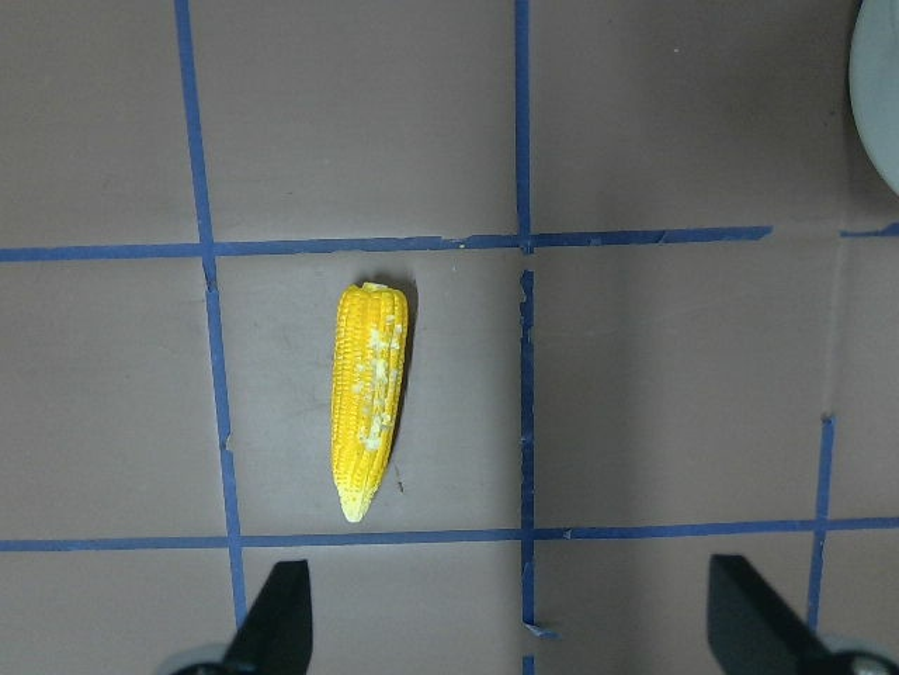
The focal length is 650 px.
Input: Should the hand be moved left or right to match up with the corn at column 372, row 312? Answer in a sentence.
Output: From the hand's current position, the corn at column 372, row 312 is to the left.
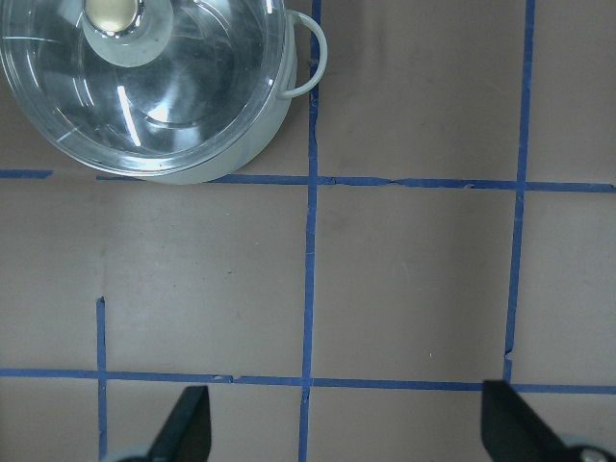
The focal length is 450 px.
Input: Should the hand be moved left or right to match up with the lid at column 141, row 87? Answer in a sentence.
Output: From the hand's current position, the lid at column 141, row 87 is to the left.
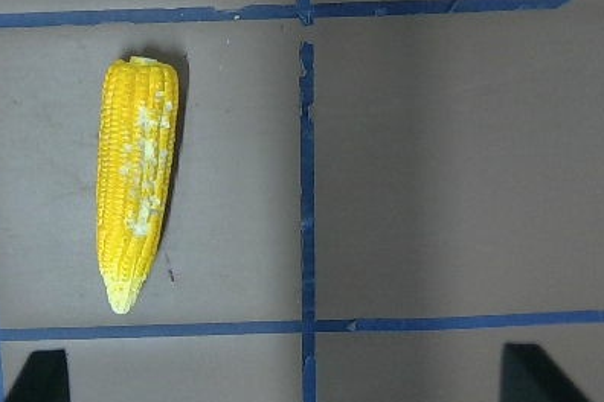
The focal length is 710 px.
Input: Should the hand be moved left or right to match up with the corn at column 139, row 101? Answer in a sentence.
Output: From the hand's current position, the corn at column 139, row 101 is to the left.
